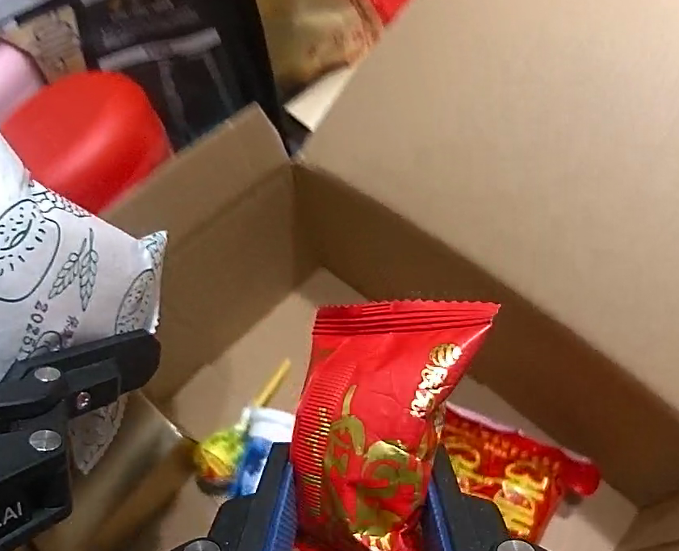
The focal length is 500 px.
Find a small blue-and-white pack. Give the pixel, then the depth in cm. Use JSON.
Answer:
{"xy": [259, 429], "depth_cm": 21.4}

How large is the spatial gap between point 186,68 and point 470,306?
9.69 inches

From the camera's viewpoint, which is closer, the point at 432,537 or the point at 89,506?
the point at 432,537

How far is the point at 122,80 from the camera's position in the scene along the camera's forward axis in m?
0.197

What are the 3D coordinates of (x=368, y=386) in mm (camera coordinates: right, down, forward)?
(6, 23, 101)

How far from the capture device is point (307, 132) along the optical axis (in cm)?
30.6

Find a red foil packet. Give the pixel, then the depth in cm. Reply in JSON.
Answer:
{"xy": [377, 420], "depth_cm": 9.6}

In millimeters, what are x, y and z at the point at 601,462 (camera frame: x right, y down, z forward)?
(122, 85, 196)

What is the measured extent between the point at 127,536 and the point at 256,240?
0.549 ft

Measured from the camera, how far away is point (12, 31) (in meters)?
0.250

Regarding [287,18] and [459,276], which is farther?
[287,18]

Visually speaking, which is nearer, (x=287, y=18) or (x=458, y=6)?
(x=458, y=6)

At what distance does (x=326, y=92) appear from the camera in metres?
0.315

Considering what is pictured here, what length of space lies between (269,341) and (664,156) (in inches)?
8.64

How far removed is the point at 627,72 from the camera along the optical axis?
16.6 cm

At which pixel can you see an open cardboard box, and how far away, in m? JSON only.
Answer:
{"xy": [572, 162], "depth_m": 0.172}

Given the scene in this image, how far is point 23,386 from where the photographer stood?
3.79 inches

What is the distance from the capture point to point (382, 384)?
3.93 inches

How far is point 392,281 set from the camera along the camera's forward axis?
0.805ft

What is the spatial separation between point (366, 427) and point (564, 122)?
148mm

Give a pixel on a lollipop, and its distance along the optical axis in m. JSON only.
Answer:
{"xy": [215, 452], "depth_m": 0.218}
